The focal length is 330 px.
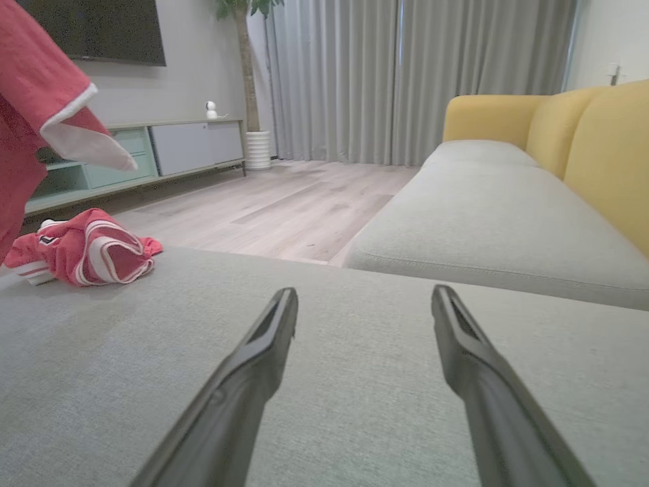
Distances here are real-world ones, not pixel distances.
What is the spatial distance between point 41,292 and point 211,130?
258.3 centimetres

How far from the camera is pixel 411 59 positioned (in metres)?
3.347

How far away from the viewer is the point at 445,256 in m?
0.557

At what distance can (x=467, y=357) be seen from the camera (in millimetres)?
73

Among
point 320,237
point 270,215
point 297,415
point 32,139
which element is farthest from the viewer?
point 270,215

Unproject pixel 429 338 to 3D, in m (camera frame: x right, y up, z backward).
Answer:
(0.094, -0.085, -0.284)

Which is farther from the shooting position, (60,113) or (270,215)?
(270,215)

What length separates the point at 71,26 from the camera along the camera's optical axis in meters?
2.045

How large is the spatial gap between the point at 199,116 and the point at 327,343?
3.272m

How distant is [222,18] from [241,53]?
320 millimetres

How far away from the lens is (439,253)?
1.851 feet

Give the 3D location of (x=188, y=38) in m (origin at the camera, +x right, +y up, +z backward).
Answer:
(-1.099, 1.659, -2.923)

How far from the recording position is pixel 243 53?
3282mm

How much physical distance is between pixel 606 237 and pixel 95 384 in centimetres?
78.5

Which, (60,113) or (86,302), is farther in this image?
(86,302)

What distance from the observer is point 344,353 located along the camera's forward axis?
27.1cm

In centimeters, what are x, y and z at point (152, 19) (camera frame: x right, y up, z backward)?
(-118.6, 155.1, -250.3)

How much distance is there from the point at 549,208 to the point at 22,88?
88.0 cm

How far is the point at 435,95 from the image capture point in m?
3.362

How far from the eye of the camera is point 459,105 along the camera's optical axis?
253.0 centimetres

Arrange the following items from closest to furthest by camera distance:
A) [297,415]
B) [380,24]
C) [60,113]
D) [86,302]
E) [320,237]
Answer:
[297,415], [60,113], [86,302], [320,237], [380,24]

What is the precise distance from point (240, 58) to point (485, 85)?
7.881 feet
